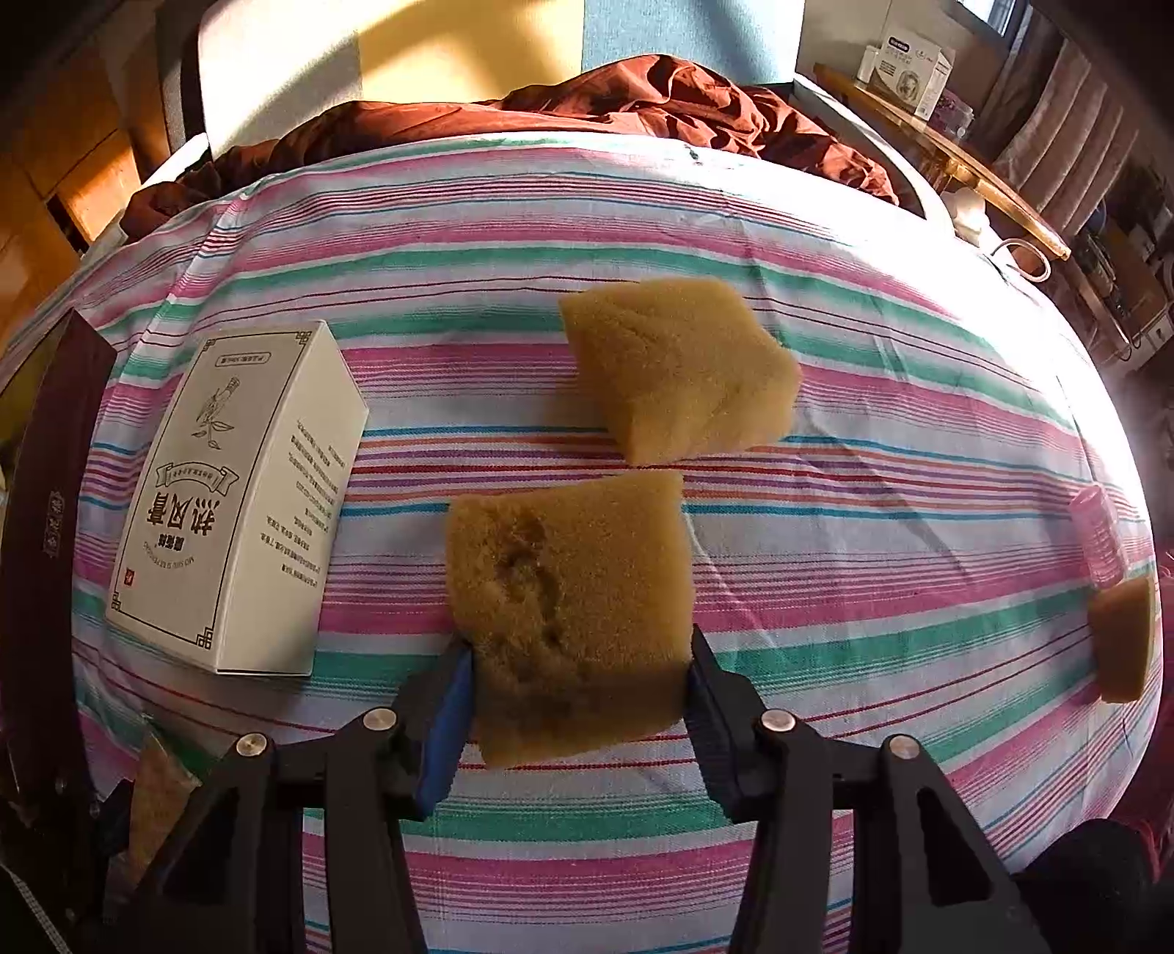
Could a parallel gripper set to 10 cm close around the sponge at (569, 584)? -> Yes
Measure the straight-line distance from the white carton at (221, 558) to the sponge at (569, 584). Measure in cm. Roughly is fine. -> 8
How much distance separates the camera from the sponge at (569, 584)? Measure in cm. Roughly is fine. -> 10
